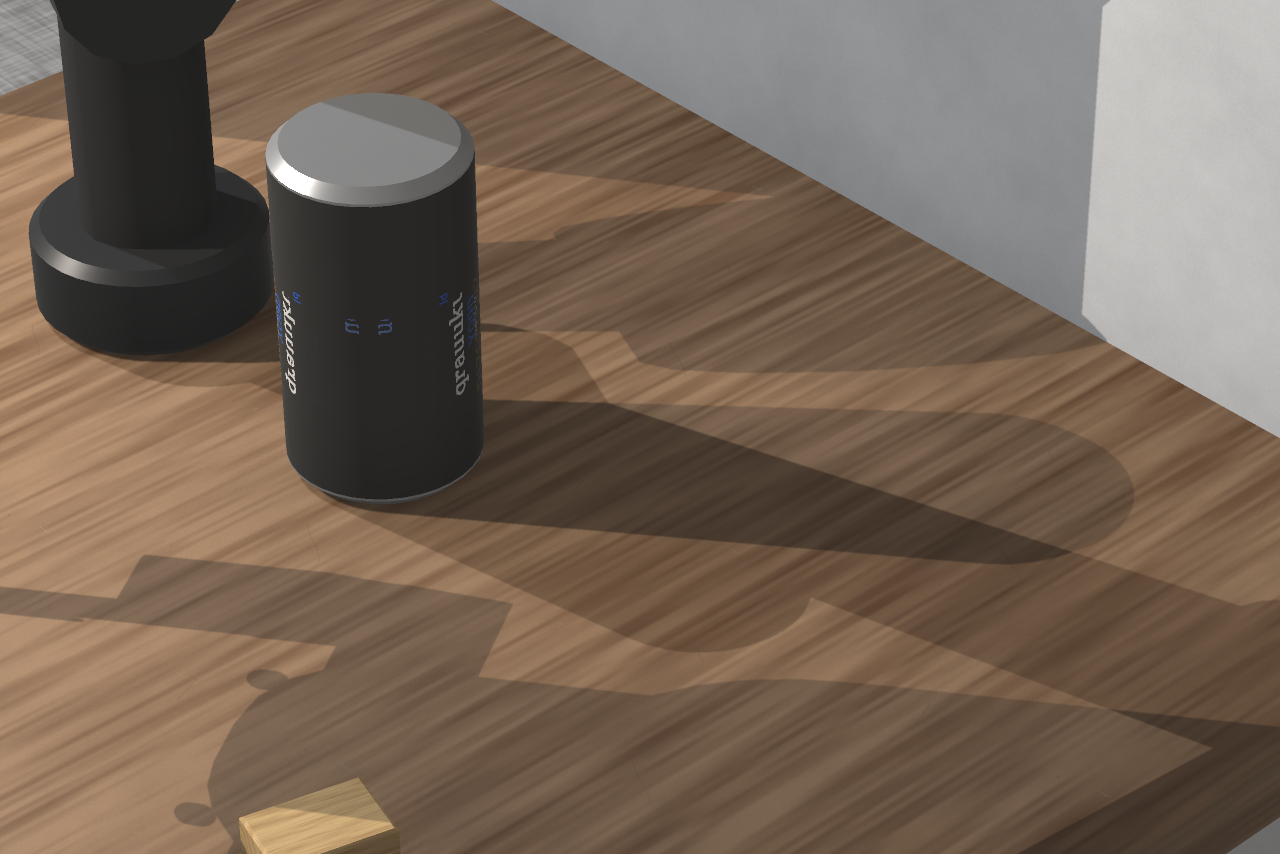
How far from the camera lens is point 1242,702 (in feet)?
3.632

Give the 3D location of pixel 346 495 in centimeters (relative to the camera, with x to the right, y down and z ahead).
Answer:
(-9.6, 2.2, 118.6)

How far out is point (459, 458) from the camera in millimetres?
1191

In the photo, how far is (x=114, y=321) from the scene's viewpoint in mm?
1251

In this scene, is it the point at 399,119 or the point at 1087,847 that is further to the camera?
the point at 399,119

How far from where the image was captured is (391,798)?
1.071 m

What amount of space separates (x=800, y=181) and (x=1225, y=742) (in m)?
0.345

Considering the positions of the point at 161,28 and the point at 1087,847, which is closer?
the point at 1087,847

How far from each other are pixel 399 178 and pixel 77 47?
6.03 inches

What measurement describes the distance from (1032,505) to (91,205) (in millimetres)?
340

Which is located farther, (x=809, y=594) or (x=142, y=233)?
(x=142, y=233)

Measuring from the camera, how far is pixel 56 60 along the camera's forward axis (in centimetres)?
281.4

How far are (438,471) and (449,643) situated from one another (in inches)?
3.01

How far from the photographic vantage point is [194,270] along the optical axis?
1247mm

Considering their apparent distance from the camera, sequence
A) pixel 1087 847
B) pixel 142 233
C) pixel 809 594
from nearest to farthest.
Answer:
pixel 1087 847 < pixel 809 594 < pixel 142 233

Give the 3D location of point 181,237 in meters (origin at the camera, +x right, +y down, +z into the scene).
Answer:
(-0.159, -0.066, 1.256)

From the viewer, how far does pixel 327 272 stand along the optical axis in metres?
1.137

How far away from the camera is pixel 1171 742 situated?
1.092 meters

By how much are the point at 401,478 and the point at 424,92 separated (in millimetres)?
274

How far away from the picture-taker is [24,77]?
2.793 meters

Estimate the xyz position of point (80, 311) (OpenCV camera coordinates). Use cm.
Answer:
(-19.4, -4.0, 125.4)

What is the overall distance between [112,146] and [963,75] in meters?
0.297

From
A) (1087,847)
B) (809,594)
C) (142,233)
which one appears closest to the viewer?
(1087,847)
